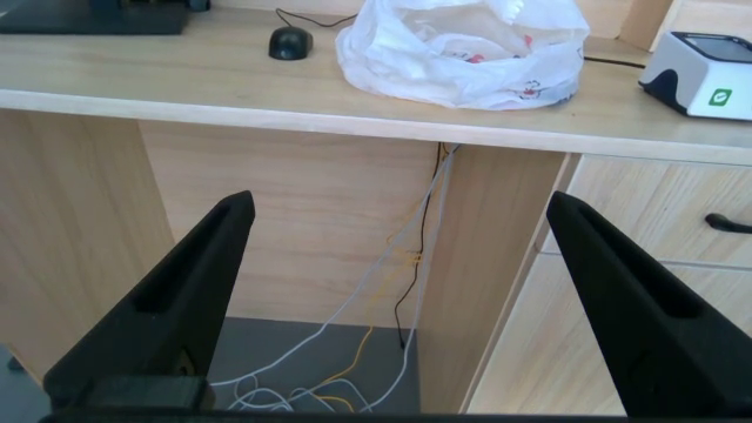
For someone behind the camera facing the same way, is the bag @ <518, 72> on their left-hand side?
no
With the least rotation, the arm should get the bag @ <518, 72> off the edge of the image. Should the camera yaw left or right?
left
